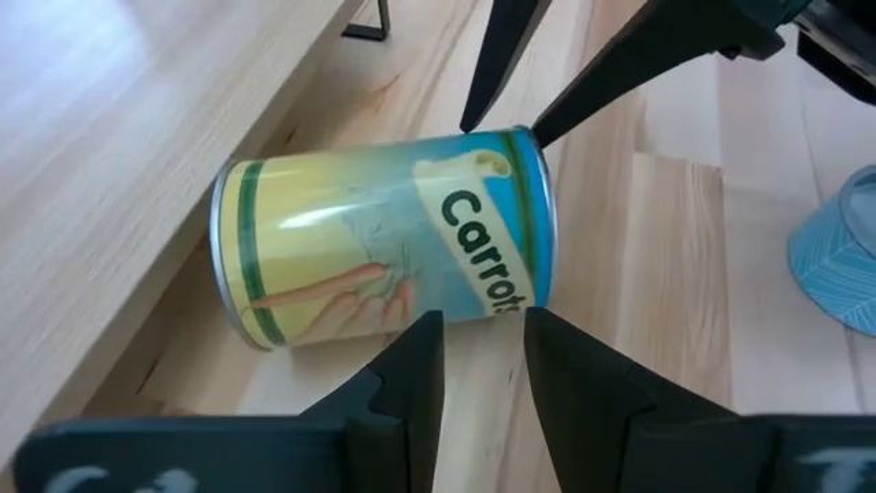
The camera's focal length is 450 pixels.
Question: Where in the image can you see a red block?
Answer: no red block in this image

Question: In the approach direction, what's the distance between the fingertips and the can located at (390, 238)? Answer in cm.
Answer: 2.5

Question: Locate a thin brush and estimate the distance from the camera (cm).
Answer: not in frame

